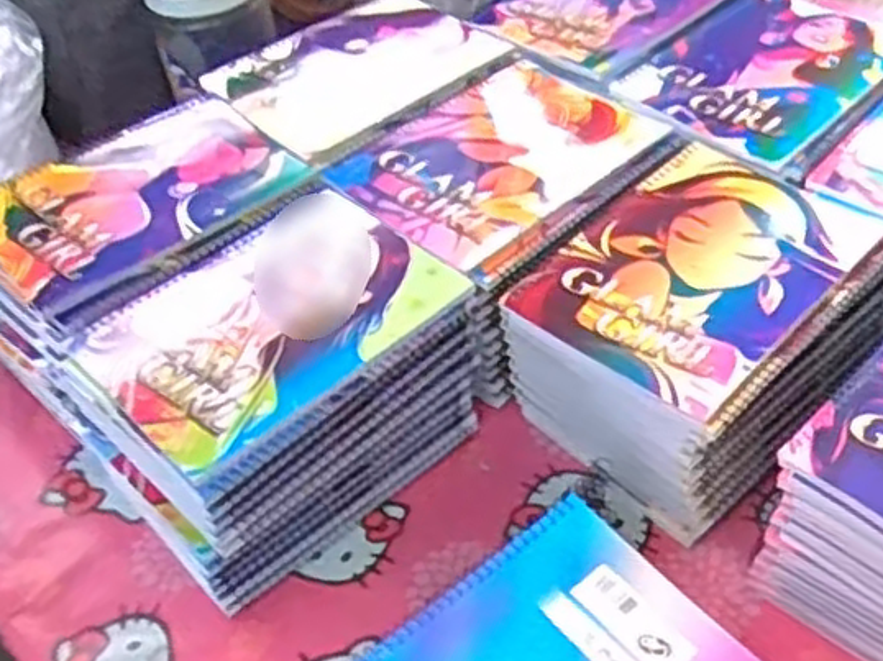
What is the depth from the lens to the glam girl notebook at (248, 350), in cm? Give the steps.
Opposite edges: (124, 418), (400, 235)
True size across the view ≈ 19.9 cm
Apparent size = √((400 - 124)² + (418 - 235)²) = 331 px
Focal length ≈ 1040 px
Depth = focal length · true size / apparent size = 1040 · 19.9 / 331 = 62.5 cm
